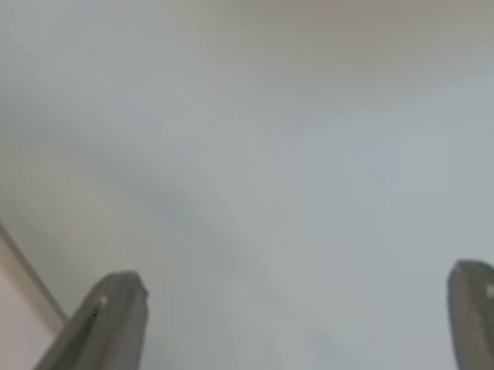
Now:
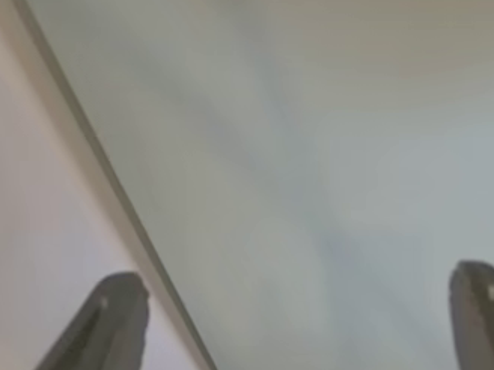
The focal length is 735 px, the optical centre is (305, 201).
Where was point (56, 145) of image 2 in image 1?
[39, 316]
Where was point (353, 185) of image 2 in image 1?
[252, 316]
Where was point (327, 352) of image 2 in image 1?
out of view
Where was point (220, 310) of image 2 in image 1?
out of view
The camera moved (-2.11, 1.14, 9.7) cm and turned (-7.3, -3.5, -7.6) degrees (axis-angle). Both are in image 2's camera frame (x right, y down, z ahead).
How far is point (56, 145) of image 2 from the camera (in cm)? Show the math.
Match in image 1: (39, 316)
Lens distortion: small
Corrected for the turn = (39, 316) rotated by (7.3, 3.5, 7.6) degrees = (84, 188)
Disparity in y = 188 − 145 = 43 px
Pixels from centre = 188 − 201 = -13 px
Depth = (focal length × move down − pixels from centre × move ahead) / disparity = (735 × 1.14 − (-13) × 9.7) / 43 = (837.9 − (-126.1)) / 43 = 964 / 43 = 22.4 cm
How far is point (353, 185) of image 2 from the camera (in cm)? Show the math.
Match in image 1: (252, 316)
Lens distortion: small
Corrected for the turn = (252, 316) rotated by (7.3, 3.5, 7.6) degrees = (289, 217)
Disparity in x = 289 − 353 = -64 px
Pixels from centre = 289 − 305 = -16 px
Depth = (focal length × move right − pixels from centre × move ahead) / disparity = (735 × (-2.11) − (-16) × 9.7) / (-64) = (-1550.85 − (-155.2)) / (-64) = -1395.65 / (-64) = 21.8 cm
